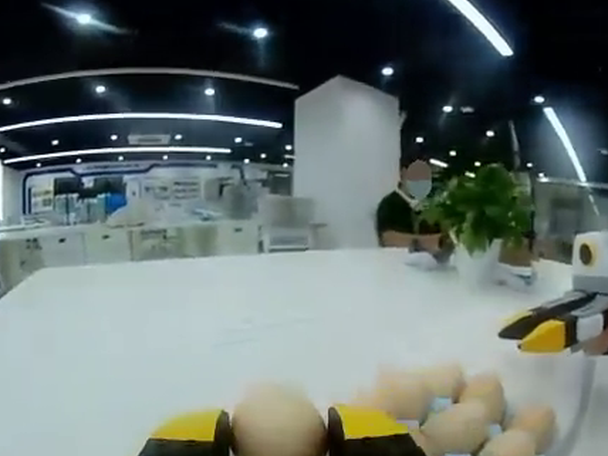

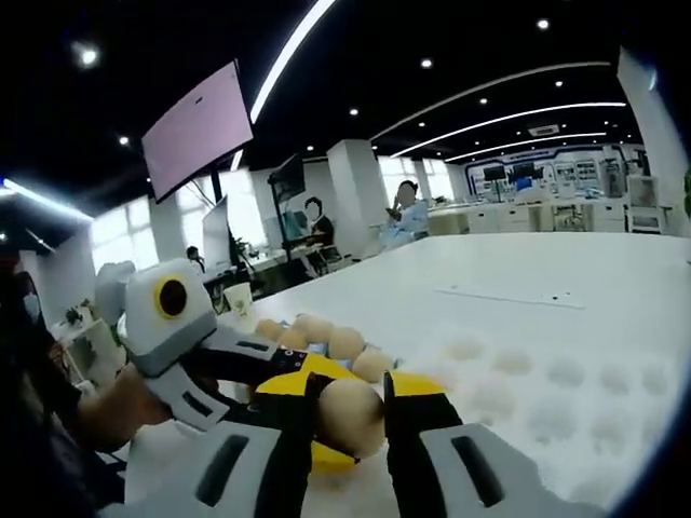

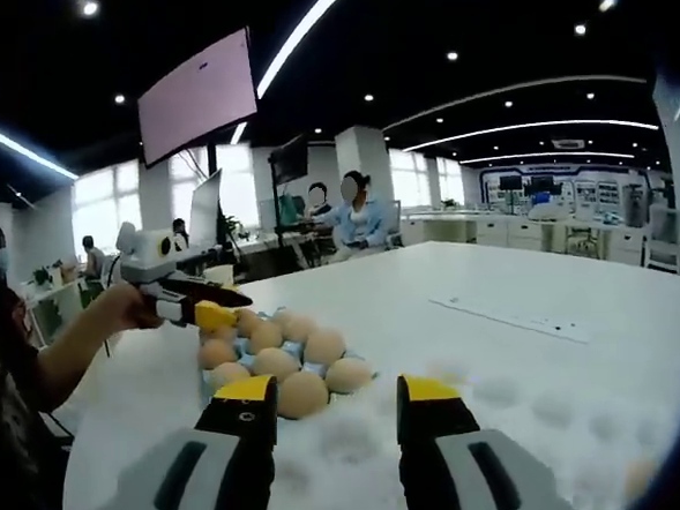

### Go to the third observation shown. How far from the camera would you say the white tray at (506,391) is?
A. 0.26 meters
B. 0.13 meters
B.

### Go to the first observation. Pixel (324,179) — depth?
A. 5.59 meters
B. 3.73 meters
B.

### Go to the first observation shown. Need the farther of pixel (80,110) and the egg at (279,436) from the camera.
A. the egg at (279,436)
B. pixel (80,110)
B.

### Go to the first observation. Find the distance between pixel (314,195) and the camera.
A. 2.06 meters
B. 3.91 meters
B.

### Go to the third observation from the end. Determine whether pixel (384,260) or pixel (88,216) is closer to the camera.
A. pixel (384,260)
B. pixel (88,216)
A.

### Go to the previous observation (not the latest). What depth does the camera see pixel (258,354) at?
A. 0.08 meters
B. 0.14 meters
B.

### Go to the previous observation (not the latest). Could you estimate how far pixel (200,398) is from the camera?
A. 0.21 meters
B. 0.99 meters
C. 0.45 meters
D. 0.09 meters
D.

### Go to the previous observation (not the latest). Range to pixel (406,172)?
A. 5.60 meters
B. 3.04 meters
A.

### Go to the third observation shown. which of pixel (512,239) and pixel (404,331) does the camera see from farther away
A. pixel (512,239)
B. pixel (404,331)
A.

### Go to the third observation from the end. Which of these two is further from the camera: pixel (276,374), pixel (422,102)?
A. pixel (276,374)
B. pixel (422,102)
B.

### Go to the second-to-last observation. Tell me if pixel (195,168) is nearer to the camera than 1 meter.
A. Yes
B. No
A.

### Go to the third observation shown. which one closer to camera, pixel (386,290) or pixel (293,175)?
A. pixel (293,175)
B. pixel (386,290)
B.

